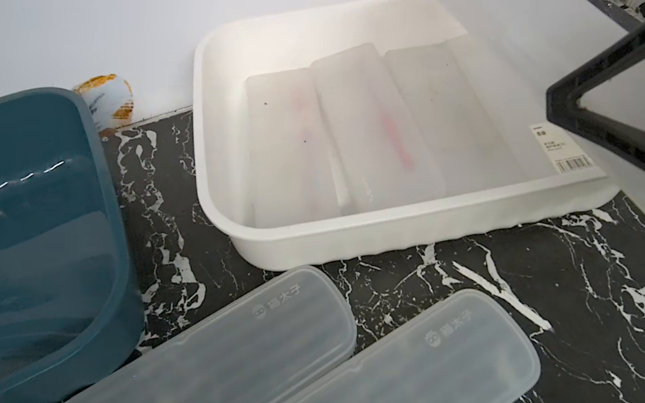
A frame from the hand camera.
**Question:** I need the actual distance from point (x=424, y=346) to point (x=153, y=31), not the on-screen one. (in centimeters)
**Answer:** It comes to 37.1 cm.

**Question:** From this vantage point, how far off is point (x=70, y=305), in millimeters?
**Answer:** Approximately 321 mm.

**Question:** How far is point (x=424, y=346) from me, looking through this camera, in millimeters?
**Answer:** Maybe 272 mm.

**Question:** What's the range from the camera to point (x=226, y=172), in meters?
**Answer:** Maybe 0.349 m.

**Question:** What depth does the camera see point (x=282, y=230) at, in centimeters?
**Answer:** I'd say 27.4 cm.

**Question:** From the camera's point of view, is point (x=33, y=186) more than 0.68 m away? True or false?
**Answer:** False

